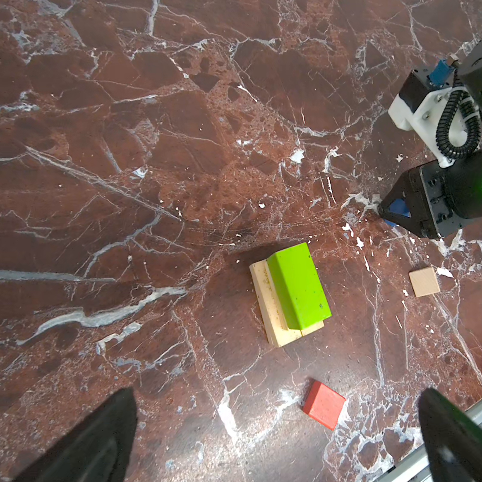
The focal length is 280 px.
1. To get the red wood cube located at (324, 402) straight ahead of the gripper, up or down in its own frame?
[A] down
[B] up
A
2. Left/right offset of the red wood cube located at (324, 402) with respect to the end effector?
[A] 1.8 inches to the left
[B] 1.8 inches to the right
B
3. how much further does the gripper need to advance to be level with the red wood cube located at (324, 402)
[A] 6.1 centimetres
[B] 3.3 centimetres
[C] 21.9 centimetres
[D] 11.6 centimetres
D
